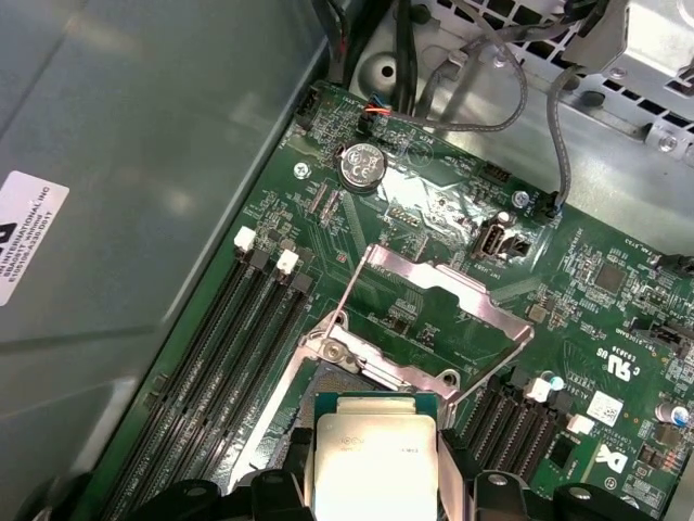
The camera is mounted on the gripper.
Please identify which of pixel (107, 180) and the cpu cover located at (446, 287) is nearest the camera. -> pixel (107, 180)
